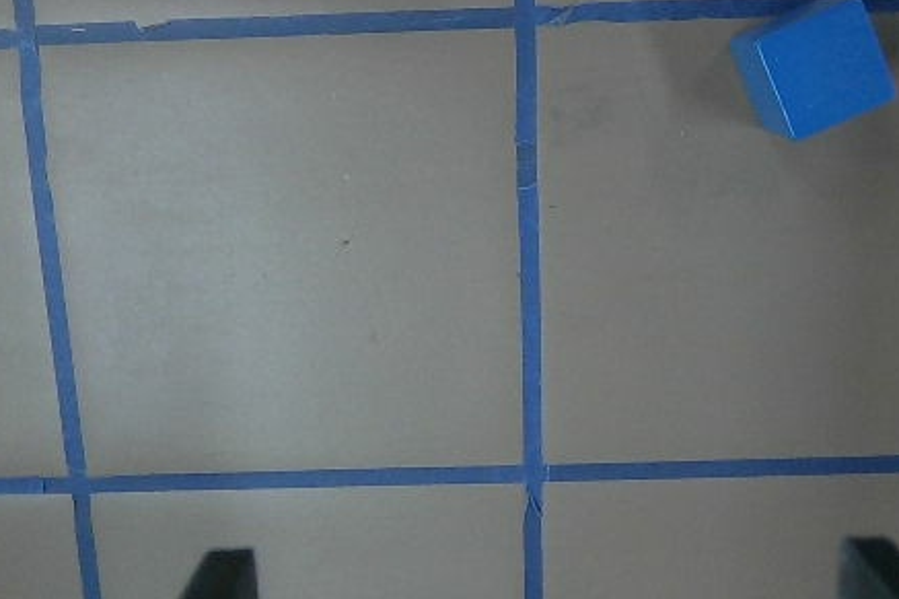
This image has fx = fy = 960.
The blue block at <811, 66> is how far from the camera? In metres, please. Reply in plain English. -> The range from the camera to the blue block at <811, 66> is 0.416 m.
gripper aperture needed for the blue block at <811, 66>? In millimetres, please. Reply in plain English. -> In reality, the blue block at <811, 66> is 60 mm wide.
